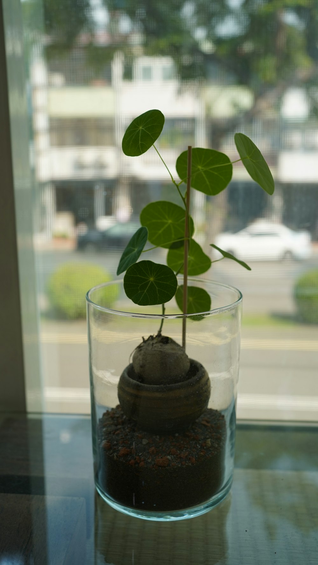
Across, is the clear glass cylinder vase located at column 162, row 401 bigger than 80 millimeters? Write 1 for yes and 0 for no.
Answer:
1
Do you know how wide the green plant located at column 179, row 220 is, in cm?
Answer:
9.8 centimeters
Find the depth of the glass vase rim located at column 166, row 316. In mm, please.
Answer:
549 millimeters
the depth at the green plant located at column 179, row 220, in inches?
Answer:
25.3 inches
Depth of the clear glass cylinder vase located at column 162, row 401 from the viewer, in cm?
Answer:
56.6 centimeters
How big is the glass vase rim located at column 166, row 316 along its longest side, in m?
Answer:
0.118 meters
